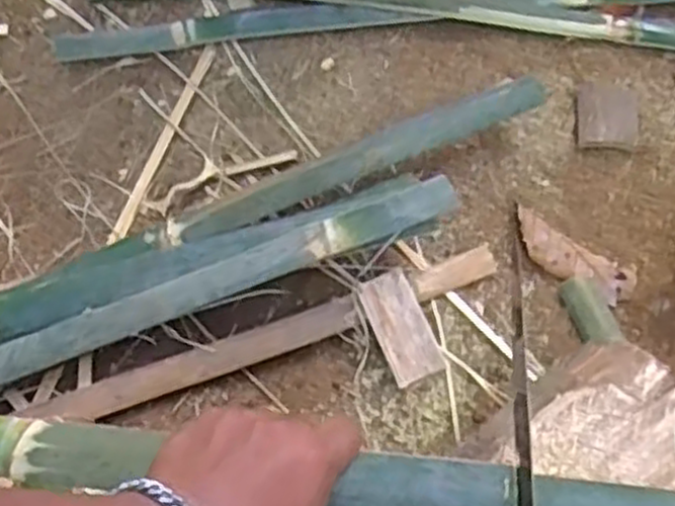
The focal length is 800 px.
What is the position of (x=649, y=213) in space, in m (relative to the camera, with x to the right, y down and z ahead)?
(0.258, -0.033, 0.673)

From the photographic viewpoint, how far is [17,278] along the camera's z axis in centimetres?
64.0

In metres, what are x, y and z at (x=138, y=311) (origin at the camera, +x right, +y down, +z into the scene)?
(-0.148, 0.043, 0.590)

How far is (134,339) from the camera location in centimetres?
61.6

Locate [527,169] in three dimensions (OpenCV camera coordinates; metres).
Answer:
(0.164, -0.072, 0.696)

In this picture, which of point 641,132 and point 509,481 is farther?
point 641,132

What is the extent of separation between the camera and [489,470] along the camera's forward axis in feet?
1.469

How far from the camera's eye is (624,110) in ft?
2.311

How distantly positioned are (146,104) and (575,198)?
0.388m

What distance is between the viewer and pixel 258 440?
0.437 meters

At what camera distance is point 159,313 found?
23.25 inches

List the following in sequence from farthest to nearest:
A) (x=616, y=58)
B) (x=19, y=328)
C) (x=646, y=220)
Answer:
(x=616, y=58) → (x=646, y=220) → (x=19, y=328)

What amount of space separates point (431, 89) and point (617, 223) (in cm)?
20.1

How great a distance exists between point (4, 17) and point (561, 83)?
0.533 metres

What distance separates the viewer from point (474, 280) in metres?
0.644

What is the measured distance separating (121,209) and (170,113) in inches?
4.05

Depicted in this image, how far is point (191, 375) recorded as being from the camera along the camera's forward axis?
2.005 feet

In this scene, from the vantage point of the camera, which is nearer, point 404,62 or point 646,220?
point 646,220

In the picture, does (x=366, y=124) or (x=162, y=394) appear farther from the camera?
(x=366, y=124)

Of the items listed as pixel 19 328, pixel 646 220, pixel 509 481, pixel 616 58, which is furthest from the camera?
pixel 616 58

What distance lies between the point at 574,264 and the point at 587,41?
232 millimetres

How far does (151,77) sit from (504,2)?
337 mm

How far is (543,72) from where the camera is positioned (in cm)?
73.6
